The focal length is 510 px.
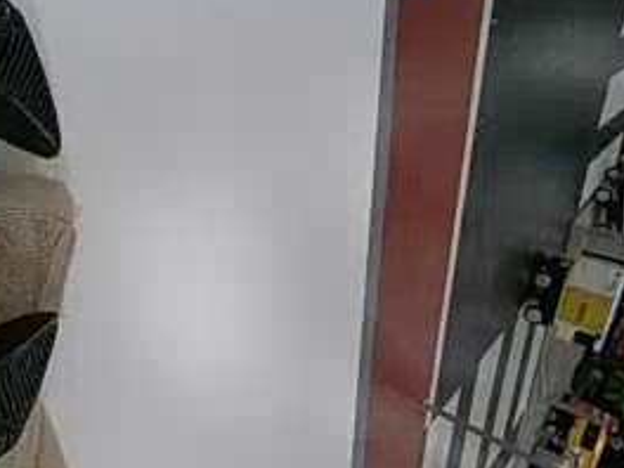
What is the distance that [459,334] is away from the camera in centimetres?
382.6

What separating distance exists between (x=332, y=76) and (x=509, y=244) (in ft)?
13.893

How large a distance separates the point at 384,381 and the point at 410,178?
3.909 ft

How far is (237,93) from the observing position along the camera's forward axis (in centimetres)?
26.6

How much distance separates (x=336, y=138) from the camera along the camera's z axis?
0.344m

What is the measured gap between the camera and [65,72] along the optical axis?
7.68 inches

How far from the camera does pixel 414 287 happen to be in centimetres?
290.2

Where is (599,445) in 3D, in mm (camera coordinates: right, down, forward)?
(3877, 2892, 7579)

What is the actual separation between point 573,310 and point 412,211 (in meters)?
3.120

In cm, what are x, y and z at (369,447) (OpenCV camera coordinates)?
(32.5, 124.7, 306.7)

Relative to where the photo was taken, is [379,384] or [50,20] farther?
[379,384]

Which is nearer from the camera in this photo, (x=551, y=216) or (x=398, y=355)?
(x=398, y=355)

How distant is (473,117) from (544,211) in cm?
240.0

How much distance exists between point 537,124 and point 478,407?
2534 millimetres

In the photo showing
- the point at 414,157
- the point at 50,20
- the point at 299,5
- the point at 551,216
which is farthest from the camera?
the point at 551,216

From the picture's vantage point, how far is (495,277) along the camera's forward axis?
13.724 ft

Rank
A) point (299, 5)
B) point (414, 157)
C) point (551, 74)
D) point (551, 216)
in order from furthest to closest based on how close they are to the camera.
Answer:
point (551, 216), point (551, 74), point (414, 157), point (299, 5)

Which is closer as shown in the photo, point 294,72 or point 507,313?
point 294,72

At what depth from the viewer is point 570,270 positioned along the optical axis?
16.694 feet

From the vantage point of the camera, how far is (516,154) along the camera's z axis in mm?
3761

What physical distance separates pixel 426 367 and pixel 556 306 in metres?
2.363

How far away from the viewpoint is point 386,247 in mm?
2488

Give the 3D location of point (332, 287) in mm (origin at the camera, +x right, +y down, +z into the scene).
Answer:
(14, 40, 390)
